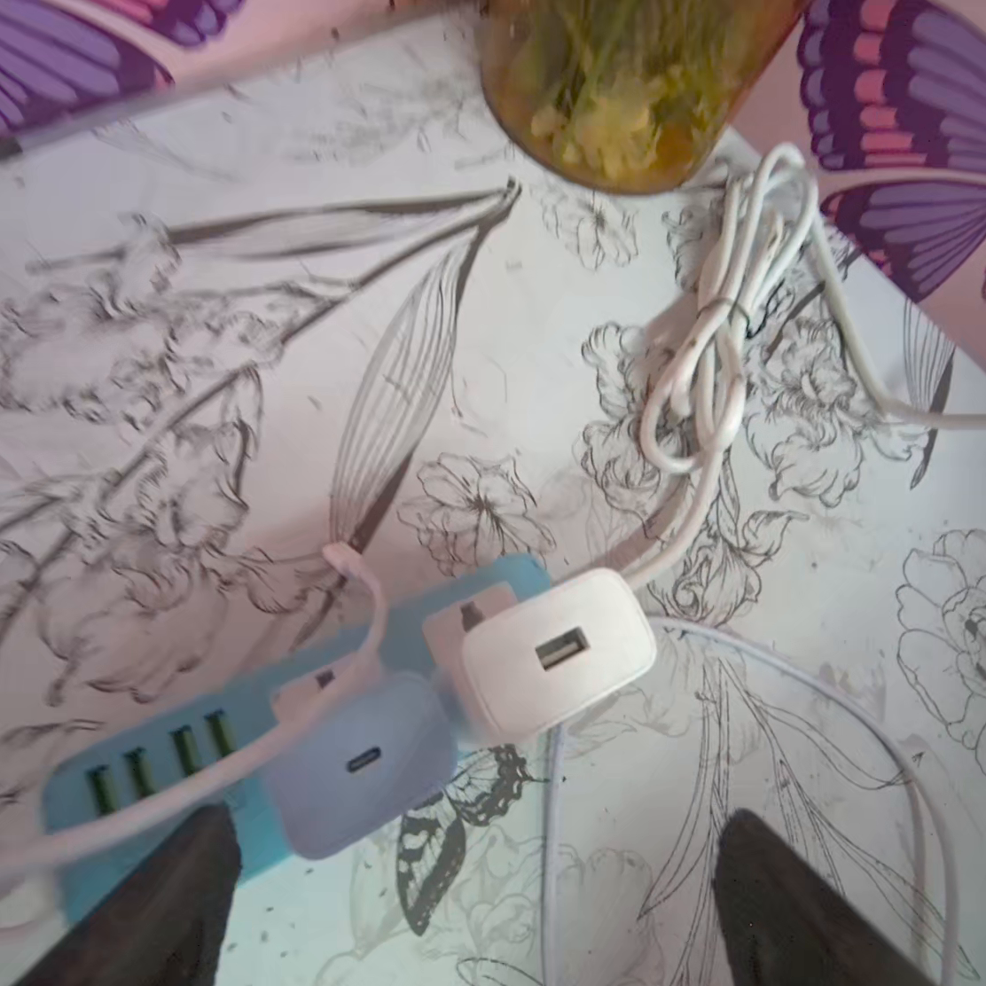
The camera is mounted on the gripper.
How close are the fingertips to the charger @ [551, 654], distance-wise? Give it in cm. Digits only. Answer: 5.1
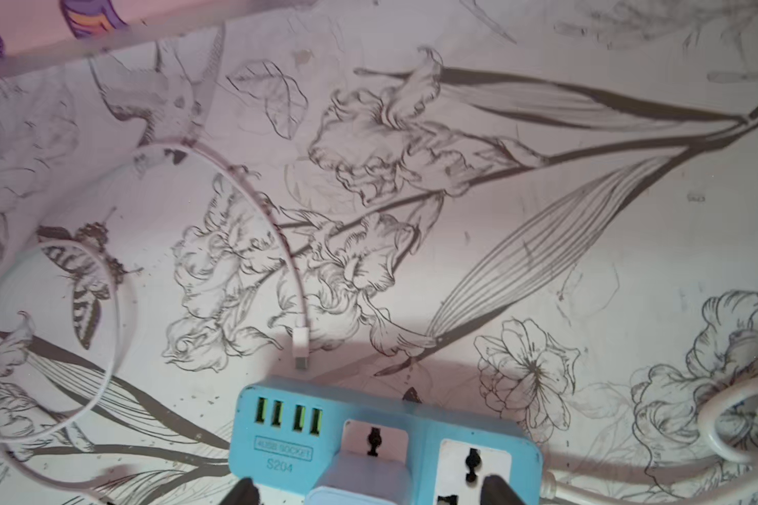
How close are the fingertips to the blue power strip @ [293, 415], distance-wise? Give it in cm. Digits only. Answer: 9.9
